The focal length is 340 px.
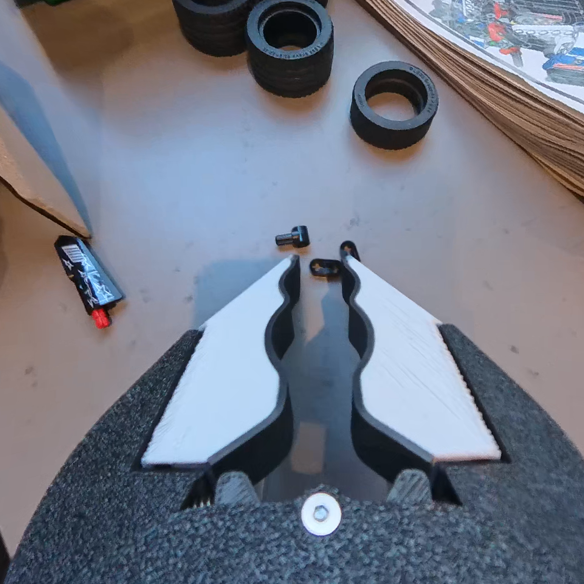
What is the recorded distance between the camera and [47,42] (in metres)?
0.20

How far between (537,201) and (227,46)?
18.0cm

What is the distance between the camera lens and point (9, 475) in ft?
0.47

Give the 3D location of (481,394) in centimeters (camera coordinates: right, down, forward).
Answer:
(4.3, 2.3, 7.2)

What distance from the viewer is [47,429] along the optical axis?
0.486 ft

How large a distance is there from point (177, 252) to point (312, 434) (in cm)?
10.2

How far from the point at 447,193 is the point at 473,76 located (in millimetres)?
63

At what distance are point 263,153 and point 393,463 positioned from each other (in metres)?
0.15

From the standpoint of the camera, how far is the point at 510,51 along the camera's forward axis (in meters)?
0.16

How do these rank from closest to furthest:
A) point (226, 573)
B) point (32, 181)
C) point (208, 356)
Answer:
point (226, 573)
point (208, 356)
point (32, 181)

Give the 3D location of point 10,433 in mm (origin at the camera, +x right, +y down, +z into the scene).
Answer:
(-111, 57, 149)

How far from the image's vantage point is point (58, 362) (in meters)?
0.15

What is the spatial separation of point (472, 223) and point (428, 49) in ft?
0.33

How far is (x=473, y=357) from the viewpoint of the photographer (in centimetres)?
8.1

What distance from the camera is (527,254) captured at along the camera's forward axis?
6.06 inches

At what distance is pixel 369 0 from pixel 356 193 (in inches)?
4.66

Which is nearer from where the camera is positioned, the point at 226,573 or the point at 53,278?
the point at 226,573

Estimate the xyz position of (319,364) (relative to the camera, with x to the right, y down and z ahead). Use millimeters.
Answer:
(13, 32, 148)

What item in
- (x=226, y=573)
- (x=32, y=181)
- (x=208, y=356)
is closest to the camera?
(x=226, y=573)

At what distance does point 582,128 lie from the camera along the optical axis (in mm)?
139

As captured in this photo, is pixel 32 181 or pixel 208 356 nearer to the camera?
pixel 208 356

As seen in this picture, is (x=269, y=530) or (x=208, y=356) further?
(x=208, y=356)

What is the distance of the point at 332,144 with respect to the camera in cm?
17.6
